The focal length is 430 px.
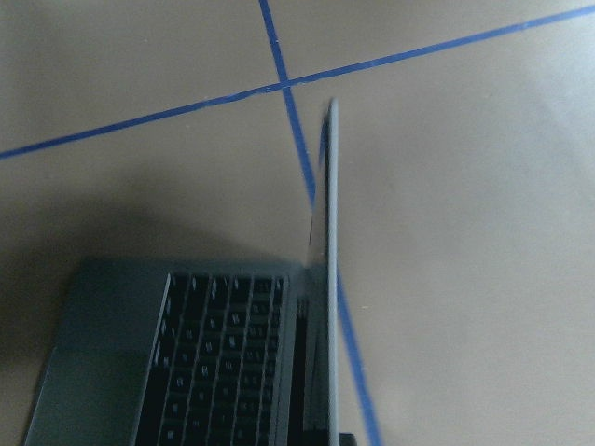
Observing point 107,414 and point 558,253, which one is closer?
point 107,414

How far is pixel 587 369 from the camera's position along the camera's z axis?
1.056ft

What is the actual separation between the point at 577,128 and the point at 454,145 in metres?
0.12

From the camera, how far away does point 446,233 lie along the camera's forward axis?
1.238 ft

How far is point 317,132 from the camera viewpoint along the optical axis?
436 mm

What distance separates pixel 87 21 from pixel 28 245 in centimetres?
30.0

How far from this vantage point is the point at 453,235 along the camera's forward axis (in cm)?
37.6

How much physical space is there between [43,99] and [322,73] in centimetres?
31.7

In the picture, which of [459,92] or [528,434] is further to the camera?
[459,92]

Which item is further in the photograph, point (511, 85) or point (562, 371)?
point (511, 85)

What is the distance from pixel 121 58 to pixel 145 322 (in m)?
0.32

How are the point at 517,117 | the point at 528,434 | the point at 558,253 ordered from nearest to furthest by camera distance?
the point at 528,434 → the point at 558,253 → the point at 517,117

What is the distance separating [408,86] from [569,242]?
0.698 ft

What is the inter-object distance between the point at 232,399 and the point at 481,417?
184mm

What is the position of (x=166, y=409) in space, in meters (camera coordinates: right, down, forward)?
(-0.099, 0.141, 0.327)

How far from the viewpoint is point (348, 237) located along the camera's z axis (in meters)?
0.39

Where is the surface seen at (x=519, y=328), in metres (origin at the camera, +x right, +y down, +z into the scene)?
(0.174, 0.083, 0.339)

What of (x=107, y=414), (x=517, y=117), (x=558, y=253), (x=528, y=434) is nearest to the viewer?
(x=528, y=434)

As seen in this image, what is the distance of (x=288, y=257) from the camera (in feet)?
1.26

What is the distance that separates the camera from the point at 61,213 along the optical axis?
0.43 m

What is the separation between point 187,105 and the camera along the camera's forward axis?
46.6 cm

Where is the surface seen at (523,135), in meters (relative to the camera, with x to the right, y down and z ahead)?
(0.214, -0.083, 0.410)

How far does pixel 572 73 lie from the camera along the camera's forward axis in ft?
1.42
